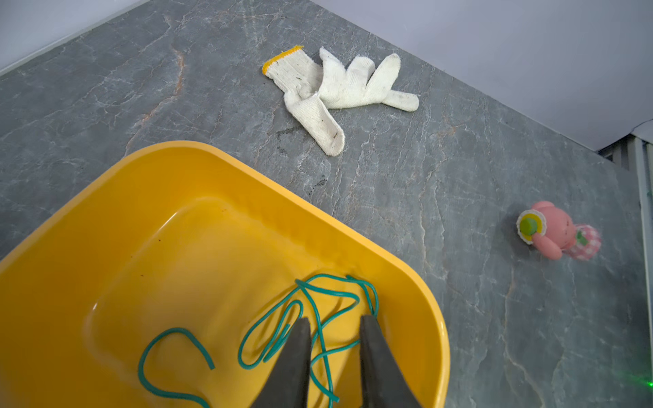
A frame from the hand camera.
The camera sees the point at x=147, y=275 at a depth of 0.186 m.
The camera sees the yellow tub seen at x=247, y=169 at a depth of 0.165 m.
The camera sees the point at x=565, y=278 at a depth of 0.237 m.
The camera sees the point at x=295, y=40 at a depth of 0.332 m.
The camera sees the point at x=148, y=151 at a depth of 0.161 m.
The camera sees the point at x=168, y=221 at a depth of 0.201 m.
